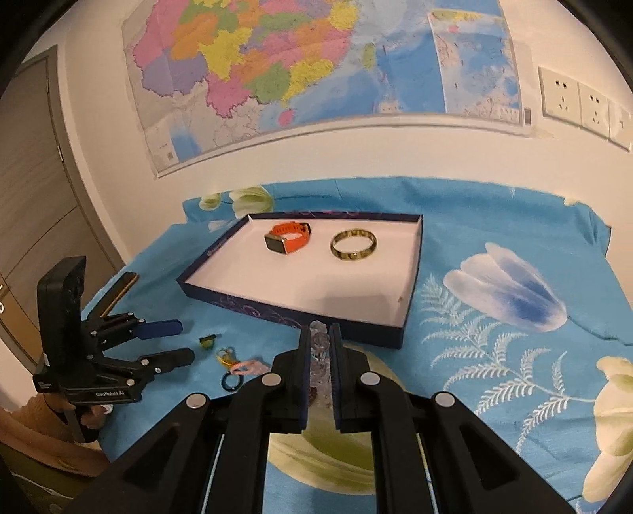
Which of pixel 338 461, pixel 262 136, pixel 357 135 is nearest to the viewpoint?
pixel 338 461

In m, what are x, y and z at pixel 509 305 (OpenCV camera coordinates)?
(0.195, 0.032, 0.188)

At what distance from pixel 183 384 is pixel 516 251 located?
425mm

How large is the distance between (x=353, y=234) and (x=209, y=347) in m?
0.240

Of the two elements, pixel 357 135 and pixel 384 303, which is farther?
pixel 357 135

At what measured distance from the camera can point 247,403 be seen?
6.6 centimetres

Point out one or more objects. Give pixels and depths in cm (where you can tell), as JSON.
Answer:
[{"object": "orange smartwatch", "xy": [288, 238]}, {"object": "clear bead bracelet", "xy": [319, 351]}, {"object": "phone", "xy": [118, 292], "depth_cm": 36.8}, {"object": "dark blue tray", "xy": [293, 316], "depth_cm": 22.1}, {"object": "blue flowered cloth", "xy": [494, 245], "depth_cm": 25.6}, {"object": "mottled bangle", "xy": [353, 245]}]

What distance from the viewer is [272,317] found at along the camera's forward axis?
0.788 feet

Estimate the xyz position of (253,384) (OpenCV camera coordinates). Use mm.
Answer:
(-22, 38, 76)

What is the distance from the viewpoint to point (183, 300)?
1.024ft

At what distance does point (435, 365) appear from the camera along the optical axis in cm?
17.2

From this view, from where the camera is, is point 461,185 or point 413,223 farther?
point 461,185

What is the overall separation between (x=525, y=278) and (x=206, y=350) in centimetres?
37.1

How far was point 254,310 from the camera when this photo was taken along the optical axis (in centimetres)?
24.8

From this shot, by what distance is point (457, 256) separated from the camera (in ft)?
0.852

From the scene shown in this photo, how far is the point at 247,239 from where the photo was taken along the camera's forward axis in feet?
1.333

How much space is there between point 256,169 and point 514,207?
506 millimetres

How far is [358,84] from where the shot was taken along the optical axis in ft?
0.972
